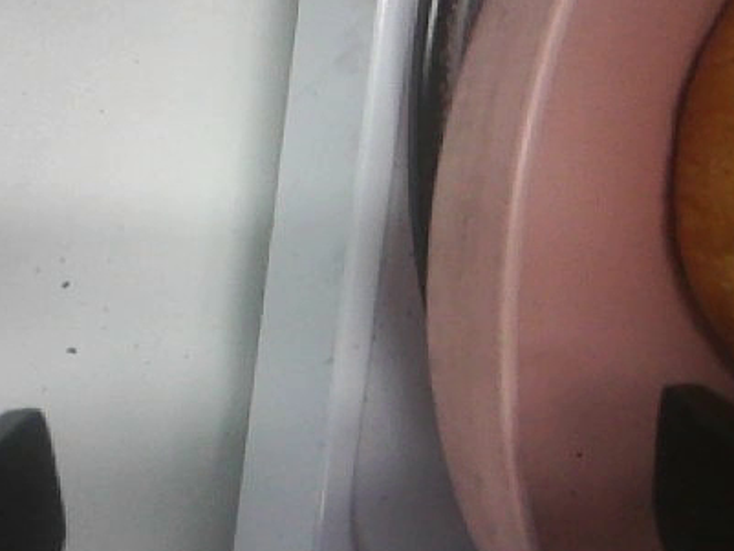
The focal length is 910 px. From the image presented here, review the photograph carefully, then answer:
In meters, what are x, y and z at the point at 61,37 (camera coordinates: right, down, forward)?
(-0.056, -0.044, 0.166)

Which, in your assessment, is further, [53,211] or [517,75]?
[53,211]

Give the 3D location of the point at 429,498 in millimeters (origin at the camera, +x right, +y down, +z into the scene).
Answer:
(13, 46, 191)

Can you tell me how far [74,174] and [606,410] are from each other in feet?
0.391

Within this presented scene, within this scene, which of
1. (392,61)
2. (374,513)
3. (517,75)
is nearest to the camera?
(517,75)

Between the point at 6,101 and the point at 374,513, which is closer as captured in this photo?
the point at 6,101

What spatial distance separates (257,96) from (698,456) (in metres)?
0.119

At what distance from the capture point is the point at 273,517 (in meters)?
0.182

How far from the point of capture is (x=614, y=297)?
193 millimetres

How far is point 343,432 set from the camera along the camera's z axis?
17.3 centimetres

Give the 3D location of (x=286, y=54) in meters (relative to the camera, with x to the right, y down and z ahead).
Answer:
(-0.017, -0.048, 0.195)

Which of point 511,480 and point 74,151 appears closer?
point 511,480

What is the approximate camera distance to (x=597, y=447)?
0.196 meters

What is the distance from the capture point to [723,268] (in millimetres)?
185

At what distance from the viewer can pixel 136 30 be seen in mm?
174

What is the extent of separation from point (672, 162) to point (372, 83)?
0.073m

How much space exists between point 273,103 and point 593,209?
71mm

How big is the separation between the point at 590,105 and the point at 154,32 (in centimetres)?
8.6

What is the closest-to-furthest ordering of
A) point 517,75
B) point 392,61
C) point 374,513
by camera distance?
1. point 517,75
2. point 392,61
3. point 374,513

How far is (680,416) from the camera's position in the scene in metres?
0.119

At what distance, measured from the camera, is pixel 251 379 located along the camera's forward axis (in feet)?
0.670

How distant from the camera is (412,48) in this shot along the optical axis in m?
0.163

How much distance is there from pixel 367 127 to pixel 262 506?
3.09 inches
